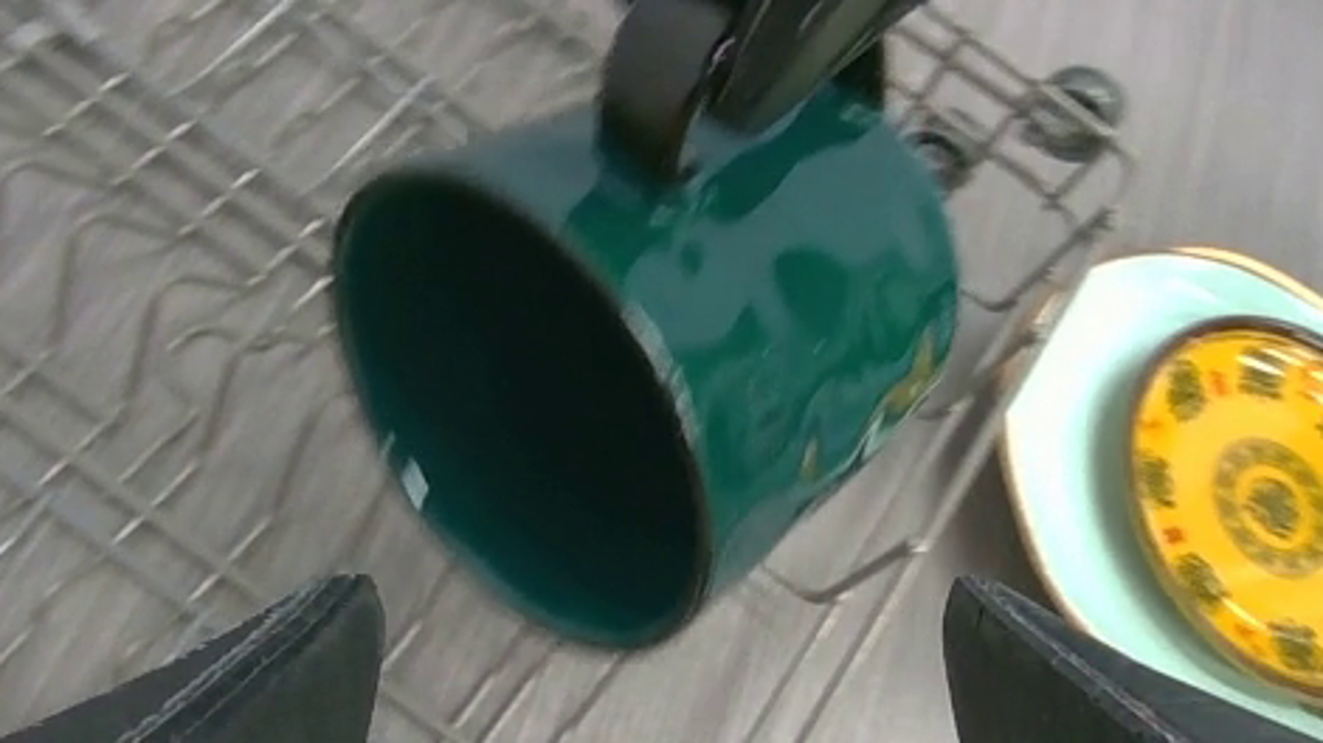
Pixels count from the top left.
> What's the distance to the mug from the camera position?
~8.6 in
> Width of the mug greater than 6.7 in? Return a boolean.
False
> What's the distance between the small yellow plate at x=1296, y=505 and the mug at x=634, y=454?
~12.3 in
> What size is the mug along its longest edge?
~4.4 in
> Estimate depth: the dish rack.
~15.4 in
